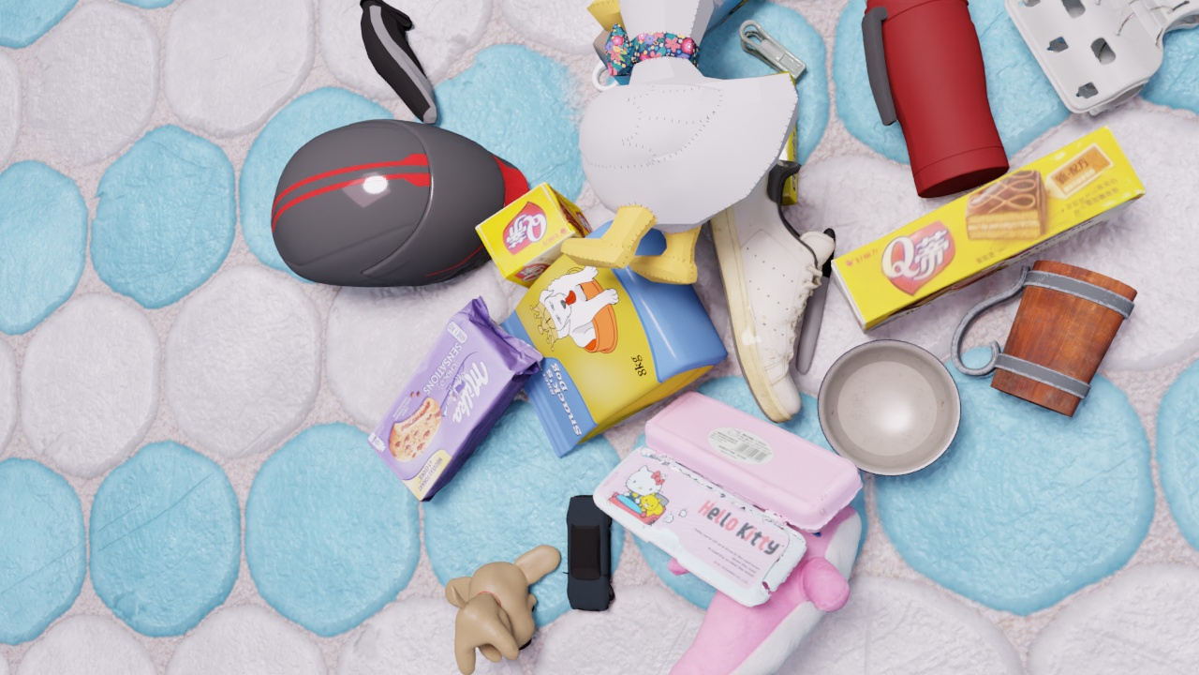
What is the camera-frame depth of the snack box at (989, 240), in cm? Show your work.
Edge pixels: (846, 298), (1128, 161)
Real span across the view ≈ 26.3 cm
Apparent span = √((1128 - 846)² + (298 - 161)²) = 314 px
Focal length ≈ 860 px
Depth = focal length · real span / apparent span = 860 · 26.3 / 314 = 72.0 cm
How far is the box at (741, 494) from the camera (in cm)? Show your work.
Edge pixels: (651, 417), (820, 531)
Real span across the view ≈ 17.4 cm
Apparent span = √((820 - 651)² + (531 - 417)²) = 204 px
Depth = focal length · real span / apparent span = 860 · 17.4 / 204 = 73.4 cm
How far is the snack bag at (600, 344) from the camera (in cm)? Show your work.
Edge pixels: (524, 389), (696, 293)
Real span across the view ≈ 19.1 cm
Apparent span = √((696 - 524)² + (389 - 293)²) = 197 px
Depth = focal length · real span / apparent span = 860 · 19.1 / 197 = 83.4 cm
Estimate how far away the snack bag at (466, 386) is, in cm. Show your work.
Edge pixels: (504, 330), (393, 472)
Real span across the view ≈ 18.2 cm
Apparent span = √((504 - 393)² + (472 - 330)²) = 180 px
Depth = focal length · real span / apparent span = 860 · 18.2 / 180 = 87.0 cm
